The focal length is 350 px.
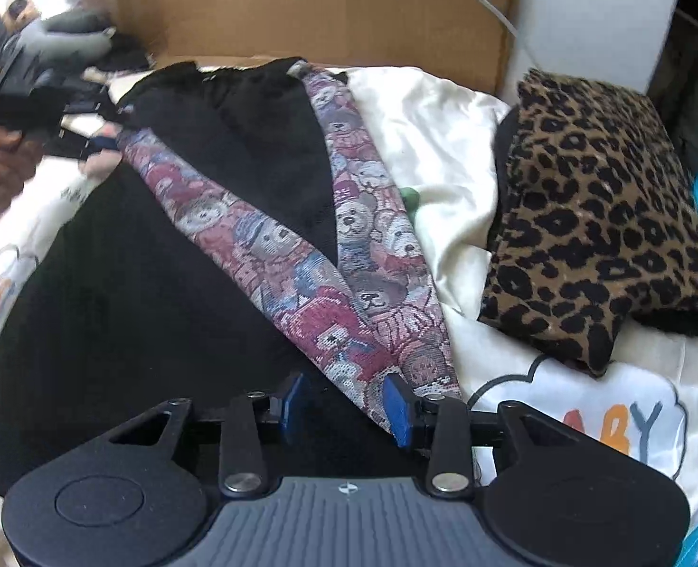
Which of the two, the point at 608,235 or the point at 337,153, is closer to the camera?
the point at 608,235

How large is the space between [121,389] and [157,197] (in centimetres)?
17.5

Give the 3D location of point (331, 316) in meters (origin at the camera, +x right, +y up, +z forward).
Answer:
(-0.010, -0.019, 0.205)

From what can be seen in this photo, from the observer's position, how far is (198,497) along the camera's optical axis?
0.158 ft

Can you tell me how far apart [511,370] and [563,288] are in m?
0.07

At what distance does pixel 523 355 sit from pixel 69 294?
0.33 m

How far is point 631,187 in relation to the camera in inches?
7.64

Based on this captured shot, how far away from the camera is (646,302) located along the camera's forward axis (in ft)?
0.57

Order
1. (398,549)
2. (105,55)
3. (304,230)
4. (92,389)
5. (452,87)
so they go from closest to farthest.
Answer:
(398,549) → (92,389) → (304,230) → (452,87) → (105,55)

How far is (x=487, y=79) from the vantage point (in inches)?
15.33

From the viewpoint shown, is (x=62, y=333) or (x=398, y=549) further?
(x=62, y=333)

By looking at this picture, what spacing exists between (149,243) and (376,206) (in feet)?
0.60

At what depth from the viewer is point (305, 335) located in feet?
0.66

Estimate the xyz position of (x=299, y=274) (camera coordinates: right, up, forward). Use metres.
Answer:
(-0.032, 0.006, 0.224)

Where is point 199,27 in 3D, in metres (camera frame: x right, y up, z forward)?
(-0.344, 0.593, 0.591)

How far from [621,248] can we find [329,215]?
8.80 inches

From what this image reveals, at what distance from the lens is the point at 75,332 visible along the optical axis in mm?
198

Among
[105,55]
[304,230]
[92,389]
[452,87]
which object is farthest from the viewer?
[105,55]

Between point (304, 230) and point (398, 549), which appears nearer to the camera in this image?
point (398, 549)

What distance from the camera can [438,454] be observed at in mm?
65

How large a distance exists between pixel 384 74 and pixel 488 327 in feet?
1.20

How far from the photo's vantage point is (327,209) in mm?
268

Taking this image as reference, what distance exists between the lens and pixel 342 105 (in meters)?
0.33
